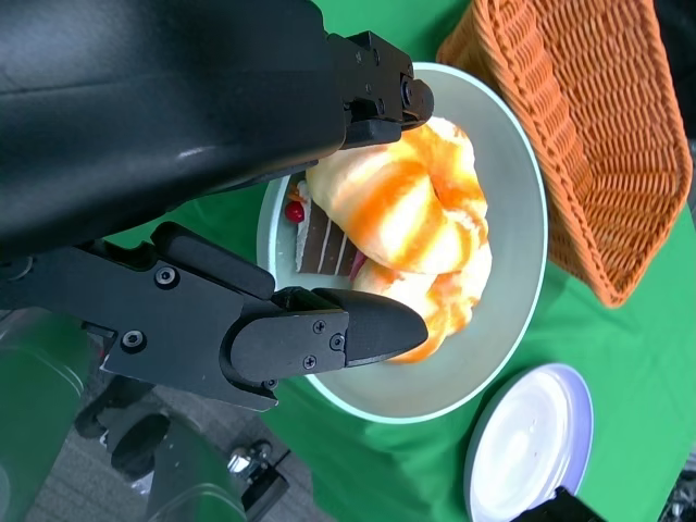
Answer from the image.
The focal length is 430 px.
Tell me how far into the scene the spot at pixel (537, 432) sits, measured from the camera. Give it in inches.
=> I'd estimate 17.8 inches.
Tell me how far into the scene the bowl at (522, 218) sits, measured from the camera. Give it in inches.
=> I'd estimate 11.6 inches.
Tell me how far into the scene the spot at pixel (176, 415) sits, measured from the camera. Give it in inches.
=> I'd estimate 25.4 inches.
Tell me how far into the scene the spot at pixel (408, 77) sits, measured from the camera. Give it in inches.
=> I'd estimate 5.3 inches.
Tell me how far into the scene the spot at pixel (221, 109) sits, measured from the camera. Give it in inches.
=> I'd estimate 2.5 inches.
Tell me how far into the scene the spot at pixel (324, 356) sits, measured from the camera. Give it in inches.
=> I'd estimate 4.2 inches.
